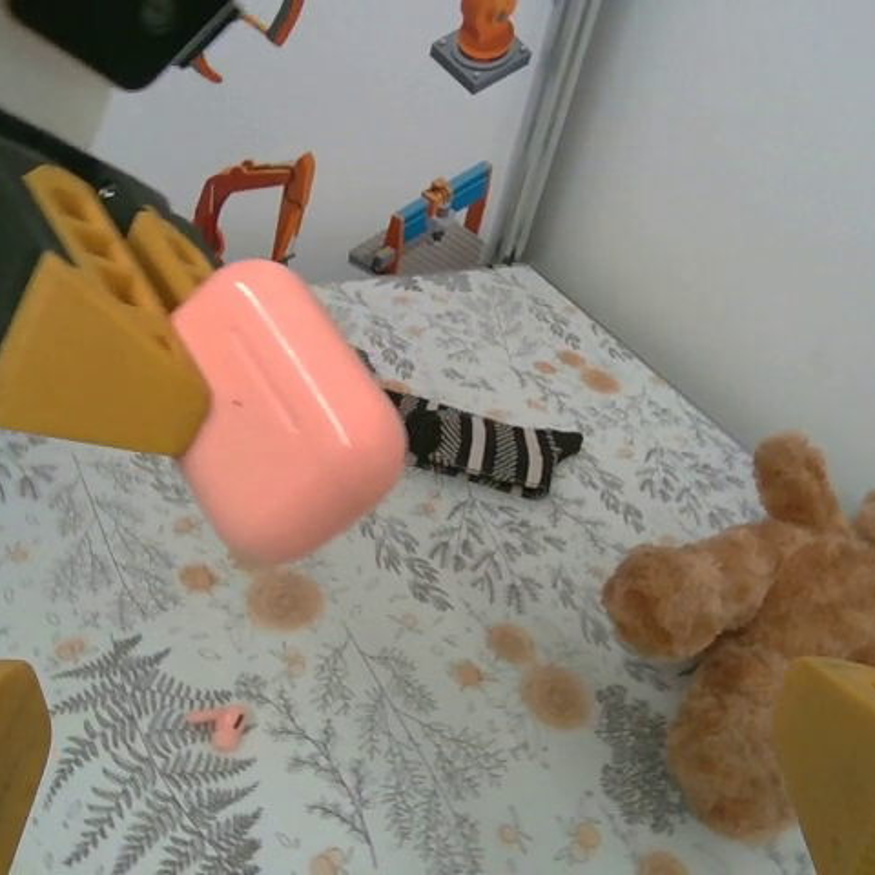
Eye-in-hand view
Operator: If this photo were printed and then turned round through a full circle, which side would the tiny salmon-pink plastic earbud @ column 223, row 722 be on, right or left?
Robot: Left
Operator: To put the salmon-pink rounded plastic charging case @ column 287, row 411 dead centre, is aiming the camera a bit more to the left the correct fix?
Robot: Yes
Operator: Someone facing the camera is told to glance toward the tiny salmon-pink plastic earbud @ column 223, row 722. With 12 o'clock straight ahead, should they glance nearer 3 o'clock or 9 o'clock?
Robot: 3 o'clock
